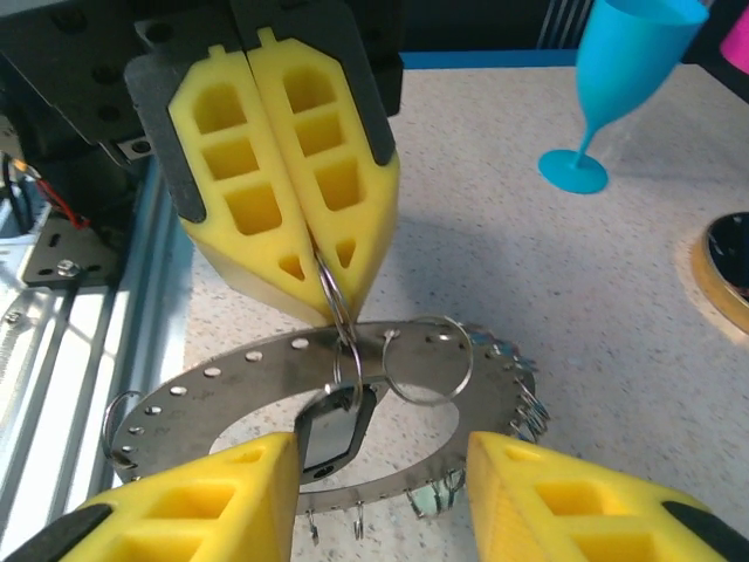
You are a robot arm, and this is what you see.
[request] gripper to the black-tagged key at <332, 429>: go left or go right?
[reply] Left.
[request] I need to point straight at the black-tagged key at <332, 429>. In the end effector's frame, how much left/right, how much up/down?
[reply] 14 millimetres to the left / 20 millimetres down.
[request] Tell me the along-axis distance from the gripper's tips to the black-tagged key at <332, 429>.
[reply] 29 millimetres.
